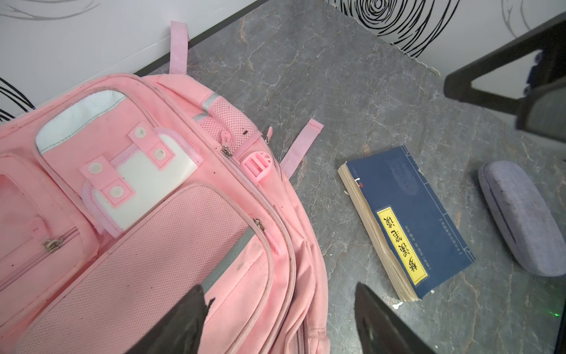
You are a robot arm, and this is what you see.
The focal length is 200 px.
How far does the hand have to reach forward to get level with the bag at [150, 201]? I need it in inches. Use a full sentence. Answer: Projected onto the approach axis, the distance from the fingertips to the bag at [150, 201] comes to 5.1 inches.
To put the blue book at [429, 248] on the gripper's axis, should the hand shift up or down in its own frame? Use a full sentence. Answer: In the tool frame, pointing straight at the blue book at [429, 248] requires the gripper to move down.
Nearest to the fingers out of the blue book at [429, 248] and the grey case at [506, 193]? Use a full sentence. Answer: Relative to the fingertips, the closer of the blue book and the grey case is the blue book.
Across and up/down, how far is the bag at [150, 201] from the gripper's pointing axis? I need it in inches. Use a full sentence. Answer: The sideways and vertical offset from the gripper's axis to the bag at [150, 201] is 5.7 inches to the left and 1.2 inches down.
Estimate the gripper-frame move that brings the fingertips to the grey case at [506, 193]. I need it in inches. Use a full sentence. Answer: The TCP reaches the grey case at [506, 193] after a tool-frame translation of 13.3 inches to the right, 2.4 inches down and 7.4 inches forward.
